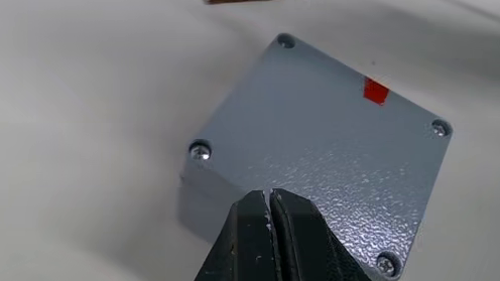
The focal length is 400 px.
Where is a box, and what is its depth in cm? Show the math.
Location: (204, 201)
Opposite edges: (206, 122), (426, 208)
Apparent size = sqrt((426 - 206)**2 + (208 - 122)**2) = 236 px
Real size ~ 7.1 cm
Depth = focal length * real size / apparent size = 400 * 7.1 / 236 = 12.0 cm
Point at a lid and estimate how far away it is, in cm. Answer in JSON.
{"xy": [330, 146], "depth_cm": 12.4}
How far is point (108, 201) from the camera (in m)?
0.14
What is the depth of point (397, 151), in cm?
12.8
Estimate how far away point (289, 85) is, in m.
0.13
